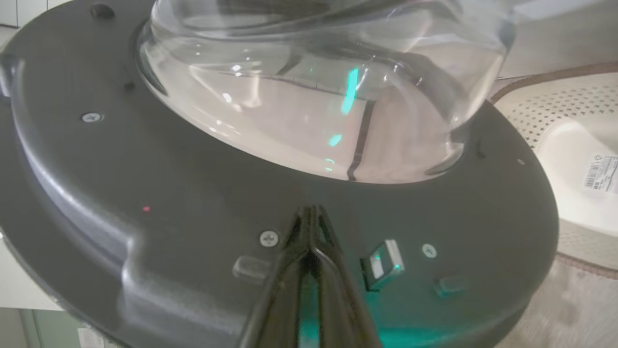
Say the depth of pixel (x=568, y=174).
Looks like 16.2 inches.
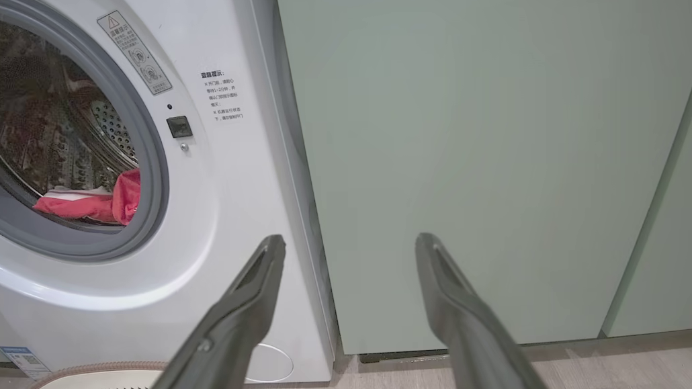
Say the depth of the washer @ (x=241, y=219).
Looks like 16.1 inches.
